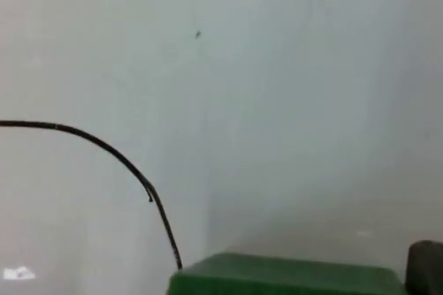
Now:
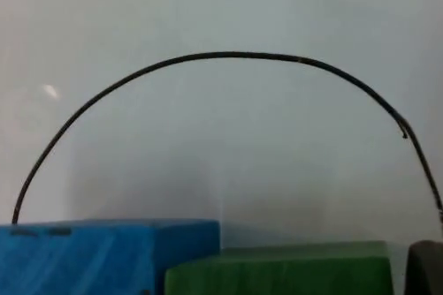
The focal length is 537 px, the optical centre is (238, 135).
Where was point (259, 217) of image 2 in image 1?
[18, 287]
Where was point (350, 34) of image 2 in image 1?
[102, 99]
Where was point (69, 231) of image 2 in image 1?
out of view
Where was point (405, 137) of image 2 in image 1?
[151, 201]
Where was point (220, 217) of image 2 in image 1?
out of view
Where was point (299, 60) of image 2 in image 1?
[55, 127]
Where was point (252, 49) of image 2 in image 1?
[13, 116]
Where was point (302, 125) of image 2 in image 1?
[59, 192]
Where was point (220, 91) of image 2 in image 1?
out of view
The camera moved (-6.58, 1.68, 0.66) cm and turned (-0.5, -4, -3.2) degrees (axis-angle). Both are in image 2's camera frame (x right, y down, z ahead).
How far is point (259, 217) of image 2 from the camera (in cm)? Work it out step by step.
Same point in image 1: (18, 287)
Lens distortion: small
Corrected for the turn = (18, 287) rotated by (0.5, 4, 3.2) degrees = (53, 267)
Shift in x = 53 - 259 = -206 px
Pixels from centre = 53 - 238 = -185 px
Depth = (focal length · move right - pixels from centre · move ahead) / shift = (537 · (-6.58) - (-185) · 0.66) / (-206) = (-3533.46 - (-122.1)) / (-206) = -3411.36 / (-206) = 16.6 cm
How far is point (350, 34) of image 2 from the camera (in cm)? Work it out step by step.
Same point in image 1: (102, 99)
Lens distortion: small
Corrected for the turn = (102, 99) rotated by (0.5, 4, 3.2) degrees = (143, 88)
Shift in x = 143 - 350 = -207 px
Pixels from centre = 143 - 238 = -95 px
Depth = (focal length · move right - pixels from centre · move ahead) / shift = (537 · (-6.58) - (-95) · 0.66) / (-207) = (-3533.46 - (-62.7)) / (-207) = -3470.76 / (-207) = 16.8 cm
